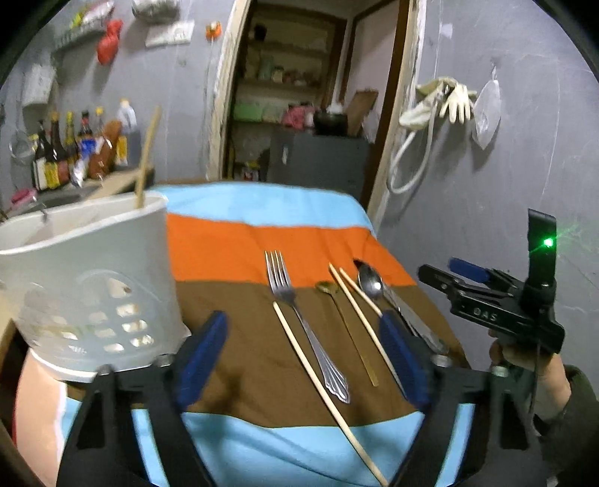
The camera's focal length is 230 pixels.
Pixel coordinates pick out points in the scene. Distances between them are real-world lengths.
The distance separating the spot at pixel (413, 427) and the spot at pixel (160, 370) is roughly 18.6 cm.
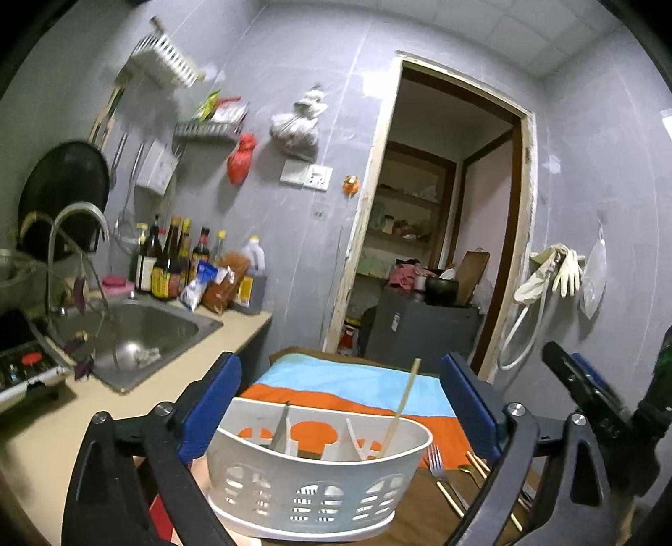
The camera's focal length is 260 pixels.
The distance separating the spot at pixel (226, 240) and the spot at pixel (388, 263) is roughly 160.4 cm.
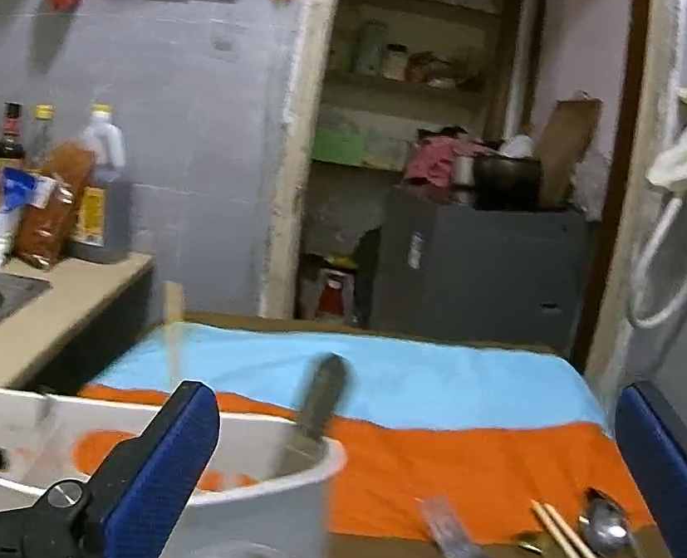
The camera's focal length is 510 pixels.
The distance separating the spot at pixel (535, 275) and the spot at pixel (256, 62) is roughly 93.2 cm.
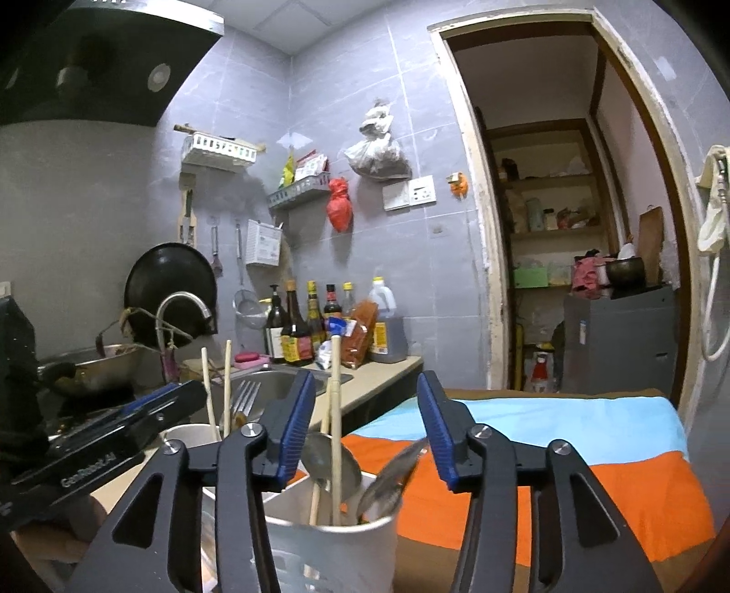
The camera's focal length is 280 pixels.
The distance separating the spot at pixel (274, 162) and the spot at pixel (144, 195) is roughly 58.9 cm.
